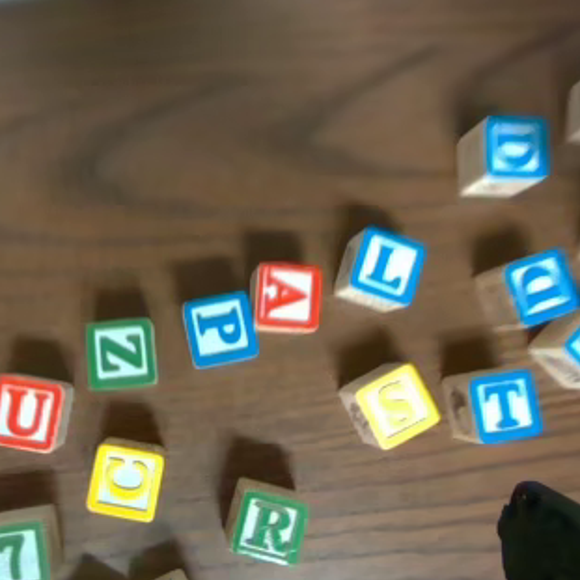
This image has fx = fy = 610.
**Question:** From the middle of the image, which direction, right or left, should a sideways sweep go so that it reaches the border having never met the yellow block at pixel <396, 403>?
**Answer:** left

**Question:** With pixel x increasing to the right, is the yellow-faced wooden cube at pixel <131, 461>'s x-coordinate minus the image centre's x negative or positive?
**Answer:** negative

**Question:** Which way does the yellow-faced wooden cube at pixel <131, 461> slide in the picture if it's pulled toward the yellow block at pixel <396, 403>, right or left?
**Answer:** right

